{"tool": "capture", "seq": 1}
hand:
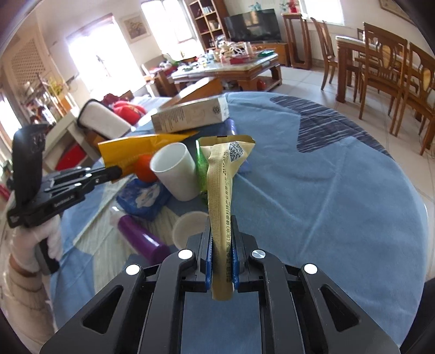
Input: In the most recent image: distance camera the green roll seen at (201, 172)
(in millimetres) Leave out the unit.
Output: 159
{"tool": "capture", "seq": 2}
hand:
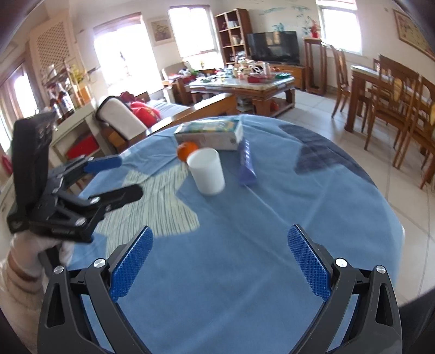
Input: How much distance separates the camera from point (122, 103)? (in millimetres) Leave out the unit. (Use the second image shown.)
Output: 731
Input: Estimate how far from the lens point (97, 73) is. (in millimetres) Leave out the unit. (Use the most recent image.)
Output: 2040
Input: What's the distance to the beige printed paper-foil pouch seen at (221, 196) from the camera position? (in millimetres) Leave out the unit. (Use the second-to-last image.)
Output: 95
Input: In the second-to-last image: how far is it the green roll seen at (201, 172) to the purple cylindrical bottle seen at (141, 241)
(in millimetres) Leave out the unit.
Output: 88
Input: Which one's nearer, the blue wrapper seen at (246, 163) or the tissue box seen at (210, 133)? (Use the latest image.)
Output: blue wrapper
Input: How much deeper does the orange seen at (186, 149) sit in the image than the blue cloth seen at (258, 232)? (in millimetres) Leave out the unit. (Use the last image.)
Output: 105
